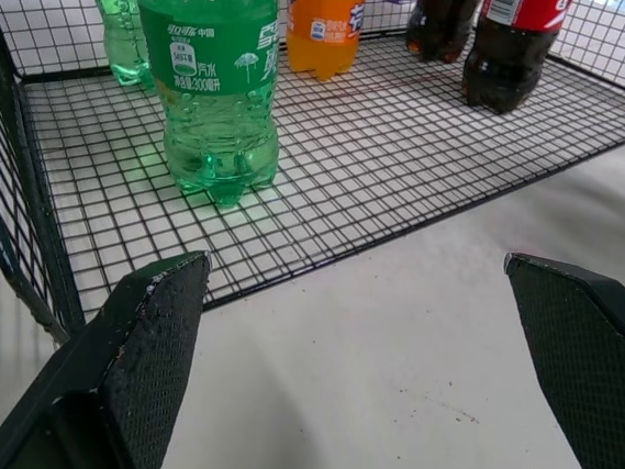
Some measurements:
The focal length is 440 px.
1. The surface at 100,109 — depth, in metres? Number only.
0.312
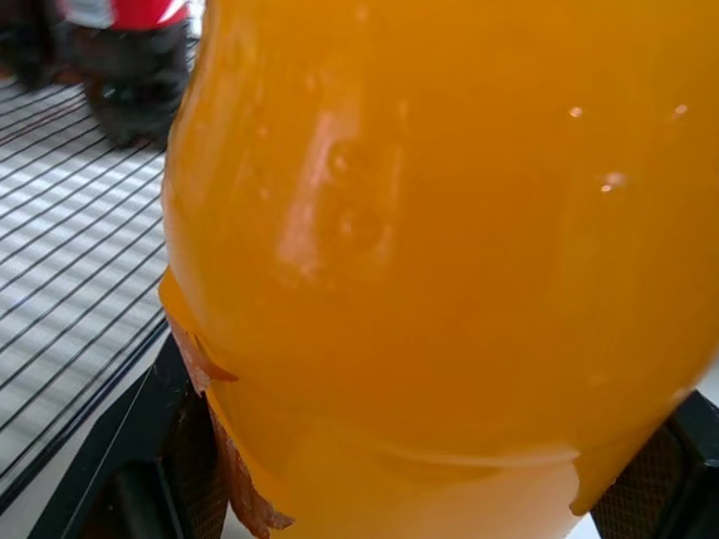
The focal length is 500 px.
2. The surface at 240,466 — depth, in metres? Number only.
0.063
